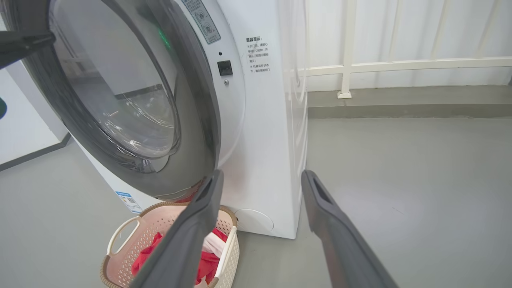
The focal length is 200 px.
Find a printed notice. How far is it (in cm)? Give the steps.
Location: (258, 60)
Edge pixels: (247, 55), (268, 54)
Size in pixels = sqrt((268 - 247)**2 + (55 - 54)**2) = 21 px
Physical size ~ 3.2 cm
Distance from the camera = focal length * physical size / size in pixels = 200 * 3.2 / 21 = 30.5 cm
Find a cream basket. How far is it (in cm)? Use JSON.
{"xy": [155, 219], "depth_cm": 57.8}
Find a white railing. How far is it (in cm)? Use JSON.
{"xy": [370, 66], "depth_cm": 105.2}
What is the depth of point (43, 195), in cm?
97.4
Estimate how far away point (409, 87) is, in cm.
116.4
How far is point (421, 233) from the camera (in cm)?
53.0
